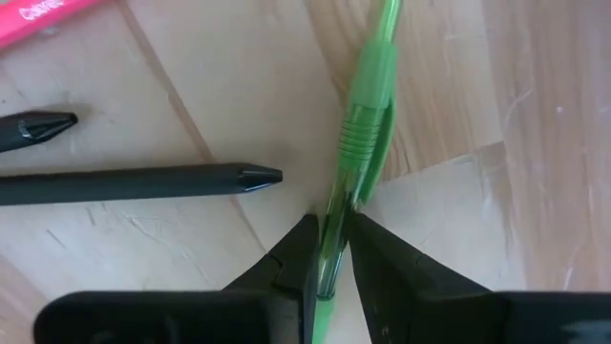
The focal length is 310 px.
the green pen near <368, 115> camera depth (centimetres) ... 7.9
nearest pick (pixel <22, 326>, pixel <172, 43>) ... pixel <172, 43>
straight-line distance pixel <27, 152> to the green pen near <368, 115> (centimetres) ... 9.2
